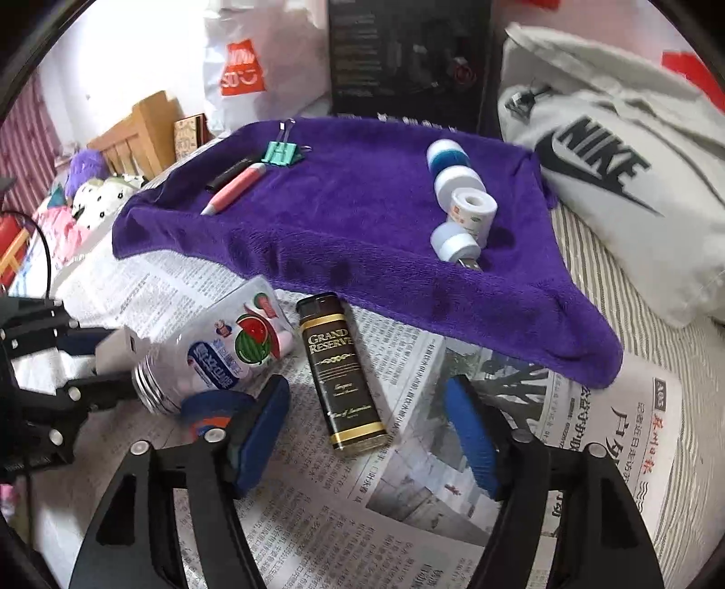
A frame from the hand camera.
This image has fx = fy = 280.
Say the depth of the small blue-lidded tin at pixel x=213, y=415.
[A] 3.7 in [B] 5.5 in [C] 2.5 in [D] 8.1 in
A
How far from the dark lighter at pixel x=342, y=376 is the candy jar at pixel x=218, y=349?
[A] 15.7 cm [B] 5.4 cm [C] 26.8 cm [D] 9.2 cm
B
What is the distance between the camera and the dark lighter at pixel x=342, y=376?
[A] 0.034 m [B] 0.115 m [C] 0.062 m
B
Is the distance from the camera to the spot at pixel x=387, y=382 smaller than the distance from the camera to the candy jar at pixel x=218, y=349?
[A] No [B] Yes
A
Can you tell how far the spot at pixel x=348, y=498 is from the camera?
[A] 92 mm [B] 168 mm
A
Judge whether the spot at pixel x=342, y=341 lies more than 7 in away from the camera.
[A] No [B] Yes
A
